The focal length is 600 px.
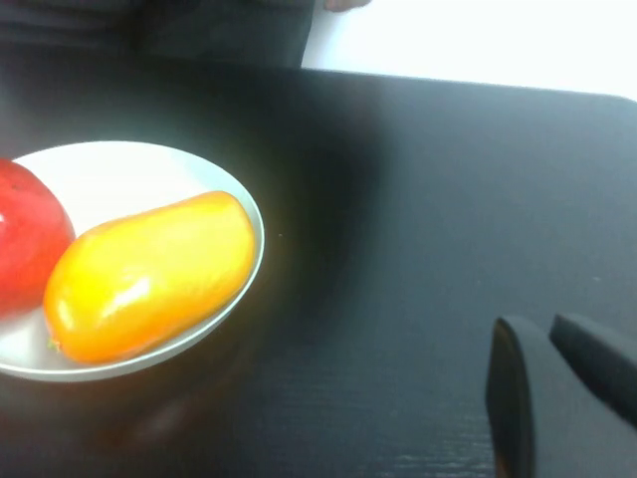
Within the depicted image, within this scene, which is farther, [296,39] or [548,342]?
[296,39]

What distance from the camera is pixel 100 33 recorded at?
0.538 m

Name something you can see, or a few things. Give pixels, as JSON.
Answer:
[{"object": "plate", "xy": [240, 199]}]

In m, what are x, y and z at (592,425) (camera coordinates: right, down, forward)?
(0.035, 0.023, 0.076)

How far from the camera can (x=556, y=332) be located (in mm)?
110

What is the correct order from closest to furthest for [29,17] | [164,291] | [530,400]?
[530,400]
[164,291]
[29,17]

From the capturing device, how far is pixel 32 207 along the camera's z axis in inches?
11.20

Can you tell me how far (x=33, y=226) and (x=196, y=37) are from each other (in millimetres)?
339

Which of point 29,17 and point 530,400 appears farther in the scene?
point 29,17

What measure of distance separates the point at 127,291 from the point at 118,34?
0.373 meters

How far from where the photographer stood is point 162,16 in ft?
1.805

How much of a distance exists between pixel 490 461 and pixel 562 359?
18.4cm

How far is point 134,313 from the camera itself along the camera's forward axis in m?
0.260

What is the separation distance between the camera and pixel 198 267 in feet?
0.920

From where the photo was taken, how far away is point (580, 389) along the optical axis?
0.087m

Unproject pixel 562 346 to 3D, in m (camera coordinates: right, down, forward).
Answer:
(0.043, 0.017, 0.102)

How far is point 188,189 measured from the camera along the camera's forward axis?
0.366 metres
